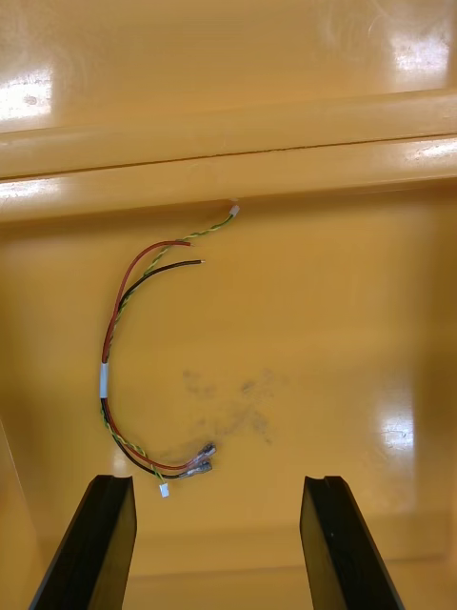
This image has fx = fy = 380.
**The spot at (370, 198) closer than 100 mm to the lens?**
No.

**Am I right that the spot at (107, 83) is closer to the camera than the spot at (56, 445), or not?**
Yes.

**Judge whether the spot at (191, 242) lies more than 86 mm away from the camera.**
Yes.

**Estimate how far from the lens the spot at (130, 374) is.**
Close to 232 mm.

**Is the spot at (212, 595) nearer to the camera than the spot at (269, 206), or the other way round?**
The spot at (269, 206) is closest.

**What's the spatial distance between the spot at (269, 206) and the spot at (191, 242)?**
It comes to 47 mm.

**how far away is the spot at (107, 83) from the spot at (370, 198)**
Roughly 149 mm.

